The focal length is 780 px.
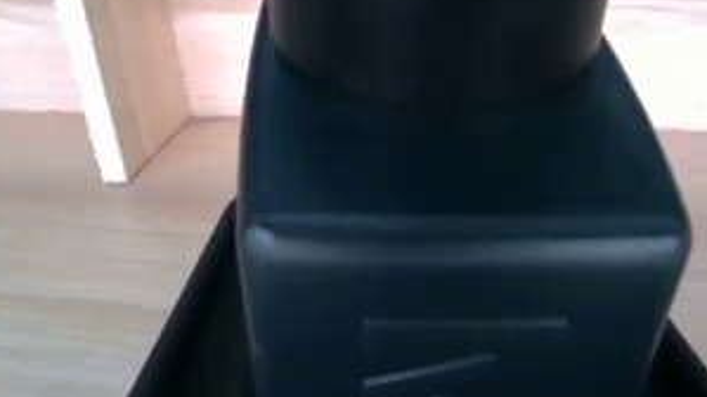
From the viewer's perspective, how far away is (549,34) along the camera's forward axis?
6.5 centimetres

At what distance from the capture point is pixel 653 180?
6.2 centimetres

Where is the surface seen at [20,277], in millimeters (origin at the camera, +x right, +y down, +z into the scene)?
(-180, 43, 411)

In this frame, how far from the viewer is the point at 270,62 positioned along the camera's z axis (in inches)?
2.94

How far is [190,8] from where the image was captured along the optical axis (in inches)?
20.85

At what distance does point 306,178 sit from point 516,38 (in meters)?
0.02

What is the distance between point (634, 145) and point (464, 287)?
20mm

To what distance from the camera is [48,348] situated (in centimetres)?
35.8

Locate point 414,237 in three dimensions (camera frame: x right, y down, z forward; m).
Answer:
(0.005, 0.003, 0.059)

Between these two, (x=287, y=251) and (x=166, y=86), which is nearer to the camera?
(x=287, y=251)

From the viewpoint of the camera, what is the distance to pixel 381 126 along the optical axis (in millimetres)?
67

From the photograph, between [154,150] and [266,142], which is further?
[154,150]

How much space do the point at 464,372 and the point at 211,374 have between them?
0.04m

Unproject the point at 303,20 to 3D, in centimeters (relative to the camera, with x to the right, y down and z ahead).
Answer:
(-0.4, -1.5, 6.8)

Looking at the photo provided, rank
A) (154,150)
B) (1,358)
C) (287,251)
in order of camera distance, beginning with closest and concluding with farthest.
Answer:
(287,251), (1,358), (154,150)

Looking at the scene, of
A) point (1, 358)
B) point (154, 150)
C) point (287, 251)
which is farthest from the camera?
point (154, 150)

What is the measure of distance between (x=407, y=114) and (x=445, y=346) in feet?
0.07

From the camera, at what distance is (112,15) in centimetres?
47.4

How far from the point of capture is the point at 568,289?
2.38 inches

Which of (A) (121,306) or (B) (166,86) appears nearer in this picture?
(A) (121,306)

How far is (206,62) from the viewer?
1.800ft

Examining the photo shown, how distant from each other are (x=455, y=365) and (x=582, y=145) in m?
0.02
